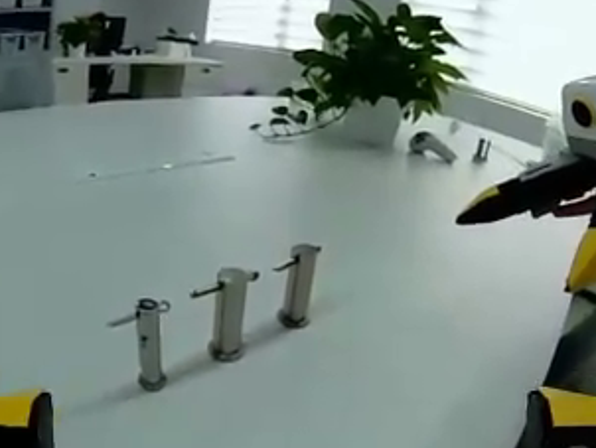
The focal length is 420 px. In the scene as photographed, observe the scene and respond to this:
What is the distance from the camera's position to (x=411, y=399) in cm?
26.5

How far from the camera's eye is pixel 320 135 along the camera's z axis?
1.021m

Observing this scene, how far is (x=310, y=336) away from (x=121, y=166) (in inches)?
17.13

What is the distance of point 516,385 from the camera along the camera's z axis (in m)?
0.284

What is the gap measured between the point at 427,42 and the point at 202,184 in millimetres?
661

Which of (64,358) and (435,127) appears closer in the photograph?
(64,358)

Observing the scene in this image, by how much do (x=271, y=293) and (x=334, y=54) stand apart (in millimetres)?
747

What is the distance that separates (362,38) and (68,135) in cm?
69.7

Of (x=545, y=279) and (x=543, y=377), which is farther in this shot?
(x=545, y=279)

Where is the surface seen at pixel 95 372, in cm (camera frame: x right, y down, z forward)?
(-13.2, 9.8, 24.0)

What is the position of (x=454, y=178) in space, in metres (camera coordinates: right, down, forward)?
(0.341, -0.097, 0.860)

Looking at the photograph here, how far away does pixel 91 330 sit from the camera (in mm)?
275

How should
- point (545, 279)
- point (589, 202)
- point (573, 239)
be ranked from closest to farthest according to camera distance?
point (589, 202) → point (545, 279) → point (573, 239)

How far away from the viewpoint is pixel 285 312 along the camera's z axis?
324 mm

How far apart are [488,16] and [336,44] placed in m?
1.798

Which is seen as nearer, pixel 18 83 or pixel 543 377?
pixel 543 377

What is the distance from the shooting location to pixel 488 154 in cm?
121.2

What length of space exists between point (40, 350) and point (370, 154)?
0.787m

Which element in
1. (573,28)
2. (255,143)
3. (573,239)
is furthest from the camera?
(573,28)

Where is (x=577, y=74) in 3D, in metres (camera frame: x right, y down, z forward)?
(1.594, -0.837, 1.877)

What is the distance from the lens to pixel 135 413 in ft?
0.715

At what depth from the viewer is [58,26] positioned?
9.279ft

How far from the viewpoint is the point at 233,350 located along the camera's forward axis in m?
0.279
